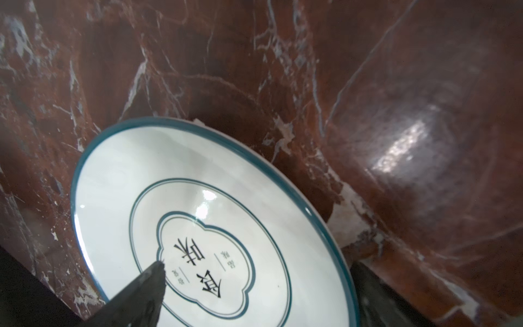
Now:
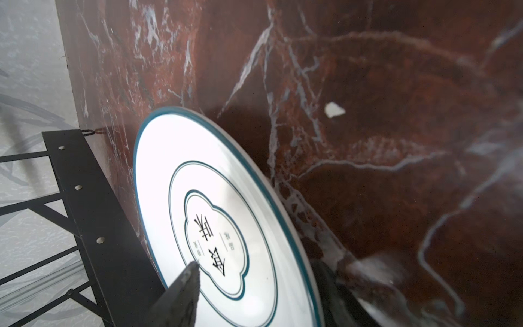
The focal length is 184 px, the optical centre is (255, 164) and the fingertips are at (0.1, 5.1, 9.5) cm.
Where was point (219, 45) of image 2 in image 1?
[104, 69]
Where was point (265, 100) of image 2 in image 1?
[152, 116]
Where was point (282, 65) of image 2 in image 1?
[160, 91]
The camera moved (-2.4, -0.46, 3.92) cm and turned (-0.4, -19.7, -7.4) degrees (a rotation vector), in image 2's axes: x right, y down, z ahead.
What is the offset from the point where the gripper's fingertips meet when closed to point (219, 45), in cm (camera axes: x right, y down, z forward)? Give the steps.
In image 1: (104, 69)
Lens distortion: small
Without the rotation = (104, 69) rotated by (0.4, 19.7, 7.4) degrees = (199, 72)
Parallax in y = 72 - 45 = 27 px
Pixels from centre = 72 - 164 = -92 px
Depth = (focal length * move down - pixels from centre * move ahead) / parallax = (184 * (-0.46) - (-92) * 3.92) / 27 = (-84.64 - (-360.64)) / 27 = 276 / 27 = 10.2 cm
Right of the camera: about -2.0 cm
Down from the camera: about -6.2 cm
Offset = (right, down, depth) - fingertips = (-2.0, -6.2, 10.2) - (0.1, 5.1, 9.5) = (-2.1, -11.3, 0.7) cm
Between the fingers? no
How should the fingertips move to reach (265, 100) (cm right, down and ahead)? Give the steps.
In image 1: (152, 116)
Lens distortion: small
Without the rotation = (152, 116) rotated by (0.4, 19.7, 7.4) degrees = (230, 112)
Parallax in x = 230 - 265 = -35 px
Pixels from centre = 230 - 255 = -25 px
Depth = (focal length * move right - pixels from centre * move ahead) / parallax = (184 * (-2.4) - (-25) * 3.92) / (-35) = (-441.6 - (-98)) / (-35) = -343.6 / (-35) = 9.8 cm
Right of the camera: about 0.5 cm
Down from the camera: about -3.2 cm
Offset = (right, down, depth) - fingertips = (0.5, -3.2, 9.8) - (0.1, 5.1, 9.5) = (0.4, -8.3, 0.3) cm
Between the fingers? no
